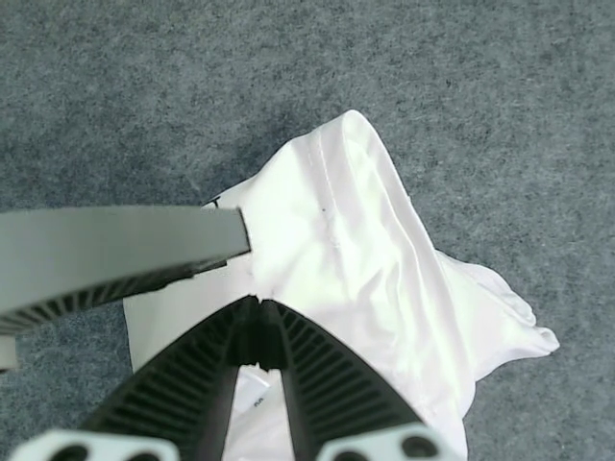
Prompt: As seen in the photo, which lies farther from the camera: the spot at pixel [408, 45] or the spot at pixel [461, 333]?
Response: The spot at pixel [408, 45].

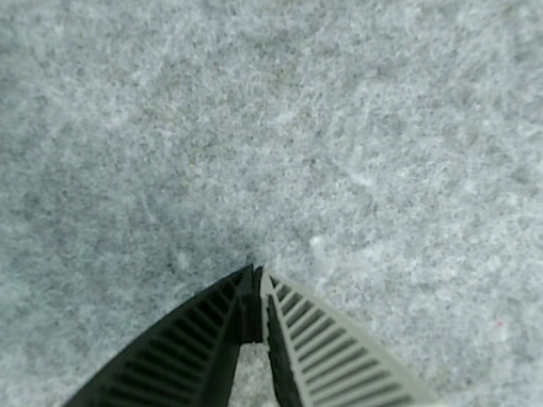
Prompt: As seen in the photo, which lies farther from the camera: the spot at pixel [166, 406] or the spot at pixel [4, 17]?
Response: The spot at pixel [4, 17].

